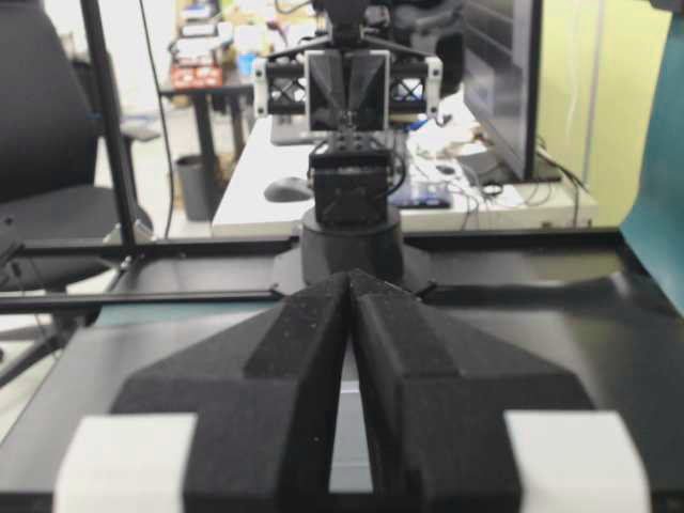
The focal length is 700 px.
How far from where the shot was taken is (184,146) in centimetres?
361.6

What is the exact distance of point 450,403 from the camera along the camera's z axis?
0.264 feet

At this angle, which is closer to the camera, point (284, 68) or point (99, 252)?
point (284, 68)

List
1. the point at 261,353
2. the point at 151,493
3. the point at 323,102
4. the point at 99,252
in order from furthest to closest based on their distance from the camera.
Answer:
the point at 99,252 > the point at 323,102 > the point at 261,353 > the point at 151,493

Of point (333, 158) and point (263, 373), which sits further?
point (333, 158)

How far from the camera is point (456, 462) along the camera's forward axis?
7.5 cm

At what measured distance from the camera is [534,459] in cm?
7.4

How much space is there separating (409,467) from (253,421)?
18mm

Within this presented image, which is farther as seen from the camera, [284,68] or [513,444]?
[284,68]

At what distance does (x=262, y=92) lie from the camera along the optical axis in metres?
0.555

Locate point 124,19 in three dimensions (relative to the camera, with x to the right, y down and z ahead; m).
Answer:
(-1.059, -1.226, 3.447)

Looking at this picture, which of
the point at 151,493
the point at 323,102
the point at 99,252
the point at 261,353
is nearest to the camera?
the point at 151,493

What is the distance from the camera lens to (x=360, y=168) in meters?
0.652

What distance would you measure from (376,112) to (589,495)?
1.638 feet

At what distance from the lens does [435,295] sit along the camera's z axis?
75.5cm

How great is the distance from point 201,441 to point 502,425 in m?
0.034

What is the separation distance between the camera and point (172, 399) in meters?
0.081

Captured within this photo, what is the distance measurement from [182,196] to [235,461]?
3.246m

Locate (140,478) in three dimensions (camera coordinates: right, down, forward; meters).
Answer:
(-0.020, 0.021, 0.070)

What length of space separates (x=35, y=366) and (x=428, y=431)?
1.861 metres

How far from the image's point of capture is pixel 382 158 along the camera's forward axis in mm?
649

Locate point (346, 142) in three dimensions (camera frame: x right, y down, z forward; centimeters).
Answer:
(0.8, -11.5, 64.6)
